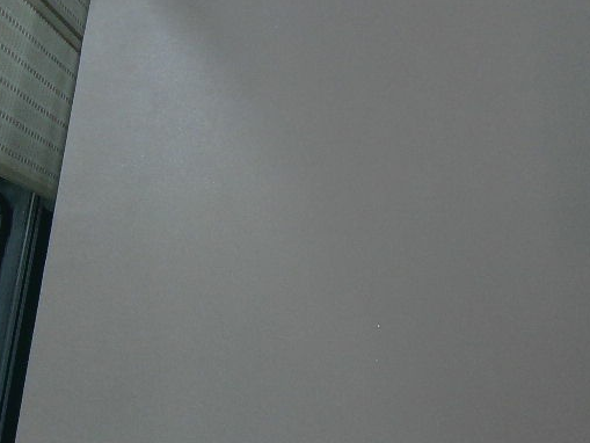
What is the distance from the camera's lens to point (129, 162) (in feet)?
1.547

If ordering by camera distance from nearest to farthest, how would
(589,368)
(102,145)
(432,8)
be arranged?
(589,368) → (432,8) → (102,145)

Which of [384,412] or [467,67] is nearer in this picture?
[384,412]

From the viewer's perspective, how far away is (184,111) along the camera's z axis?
47.4 centimetres

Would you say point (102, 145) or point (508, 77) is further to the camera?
point (102, 145)

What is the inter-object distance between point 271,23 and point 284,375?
0.301 meters

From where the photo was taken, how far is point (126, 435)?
0.412 metres

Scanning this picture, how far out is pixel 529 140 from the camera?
0.408 meters

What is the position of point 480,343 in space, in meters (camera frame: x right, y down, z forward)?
(0.130, 0.086, 0.380)

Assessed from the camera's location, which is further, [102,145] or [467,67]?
[102,145]

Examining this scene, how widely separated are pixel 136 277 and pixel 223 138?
5.37 inches

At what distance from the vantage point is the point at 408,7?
45.6 cm

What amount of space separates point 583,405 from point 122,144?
1.347ft

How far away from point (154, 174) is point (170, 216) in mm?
42

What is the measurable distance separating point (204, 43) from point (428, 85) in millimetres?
204

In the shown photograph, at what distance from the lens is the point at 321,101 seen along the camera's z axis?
450mm

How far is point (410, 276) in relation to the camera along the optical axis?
1.313 feet

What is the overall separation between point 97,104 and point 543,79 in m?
0.382

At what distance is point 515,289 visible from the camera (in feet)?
1.259

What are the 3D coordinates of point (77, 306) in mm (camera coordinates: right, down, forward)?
(-179, 70, 447)

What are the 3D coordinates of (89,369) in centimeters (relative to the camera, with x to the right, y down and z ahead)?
(-16.2, 11.7, 43.1)

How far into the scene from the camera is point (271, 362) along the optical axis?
405mm

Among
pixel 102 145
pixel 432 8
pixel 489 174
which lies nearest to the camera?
pixel 489 174
